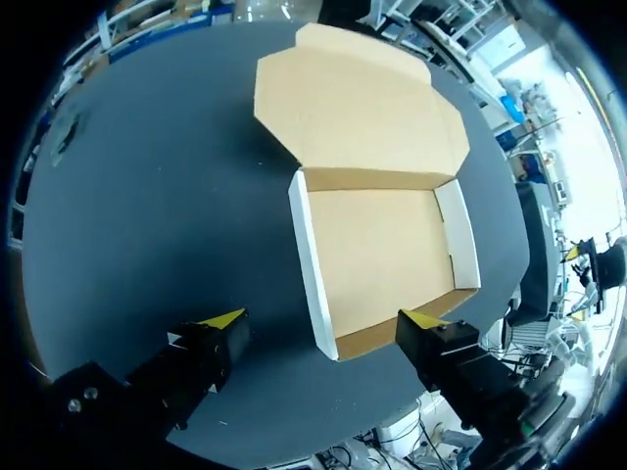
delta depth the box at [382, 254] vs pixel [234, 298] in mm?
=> approx. 49mm
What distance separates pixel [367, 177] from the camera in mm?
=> approx. 180mm
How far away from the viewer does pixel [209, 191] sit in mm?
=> approx. 157mm
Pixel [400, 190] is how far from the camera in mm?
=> approx. 222mm
